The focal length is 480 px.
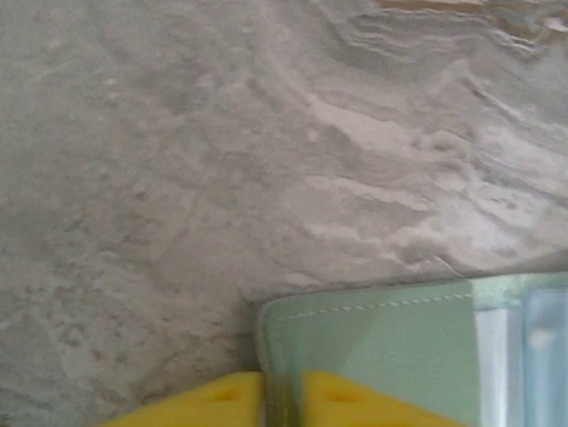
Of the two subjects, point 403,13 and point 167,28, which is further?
point 403,13

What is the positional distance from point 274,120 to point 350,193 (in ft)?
0.08

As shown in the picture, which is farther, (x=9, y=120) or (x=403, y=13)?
(x=403, y=13)

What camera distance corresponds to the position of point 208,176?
92 millimetres

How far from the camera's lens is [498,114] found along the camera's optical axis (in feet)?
0.41

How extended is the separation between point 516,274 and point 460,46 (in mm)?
60

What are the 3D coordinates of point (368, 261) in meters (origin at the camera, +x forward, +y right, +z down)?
(0.107, 0.019, 0.011)

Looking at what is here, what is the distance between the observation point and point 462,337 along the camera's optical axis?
11.5cm

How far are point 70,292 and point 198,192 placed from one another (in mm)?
29

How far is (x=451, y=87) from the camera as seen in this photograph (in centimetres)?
11.7

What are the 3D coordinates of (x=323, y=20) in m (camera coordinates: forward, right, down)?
(0.103, 0.009, -0.042)

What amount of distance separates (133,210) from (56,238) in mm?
14

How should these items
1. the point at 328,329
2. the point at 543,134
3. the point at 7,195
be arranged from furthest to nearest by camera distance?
the point at 543,134 → the point at 328,329 → the point at 7,195

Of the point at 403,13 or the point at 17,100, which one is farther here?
the point at 403,13

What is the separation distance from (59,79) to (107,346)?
4.7 cm

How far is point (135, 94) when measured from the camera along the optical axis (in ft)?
0.28

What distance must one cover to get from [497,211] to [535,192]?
0.051 feet

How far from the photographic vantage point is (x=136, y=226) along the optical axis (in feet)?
0.28

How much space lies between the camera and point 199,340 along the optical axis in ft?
0.30

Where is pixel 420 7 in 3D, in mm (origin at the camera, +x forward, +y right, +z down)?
(114, 32, -49)

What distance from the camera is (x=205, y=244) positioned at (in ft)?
0.30

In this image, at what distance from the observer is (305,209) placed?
100 millimetres

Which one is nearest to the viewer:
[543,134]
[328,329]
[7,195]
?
[7,195]
